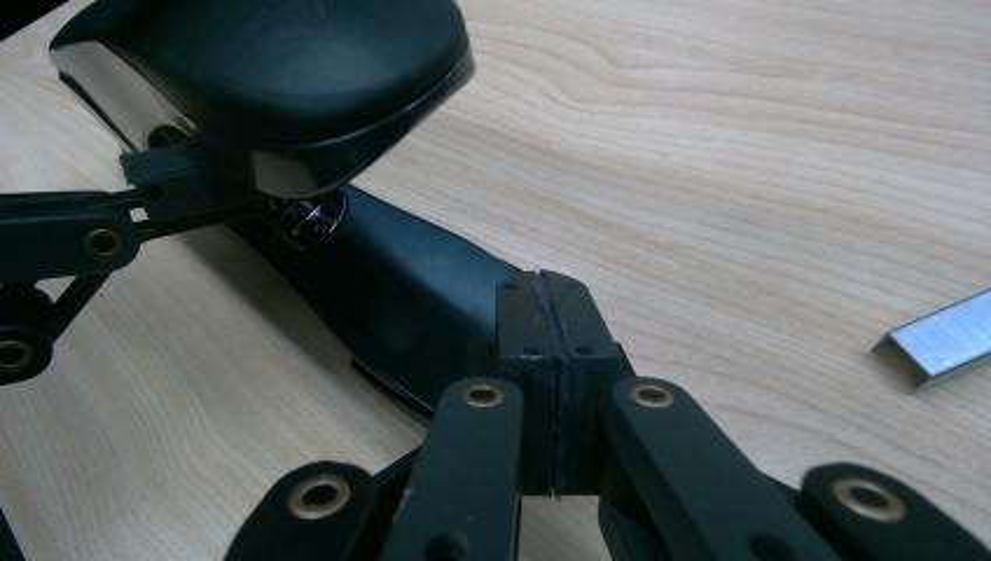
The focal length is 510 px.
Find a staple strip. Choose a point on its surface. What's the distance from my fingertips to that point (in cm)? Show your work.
Where the fingertips would meet: pixel (535, 309), depth ≈ 11.2 cm
Staple strip: pixel (940, 337), depth ≈ 11.3 cm
Ahead = object depth − fingertip depth = 11.3 − 11.2 = 0.1 cm
Right of the fingertips ≈ 9.1 cm
Down from the fingertips ≈ 0.6 cm
Distance = √(ahead² + right² + down²) = √(0.1² + 9.1² + 0.6²) = 9.1 cm
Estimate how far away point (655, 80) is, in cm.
19.7
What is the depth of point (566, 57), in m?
0.218
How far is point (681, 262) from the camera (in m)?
0.149
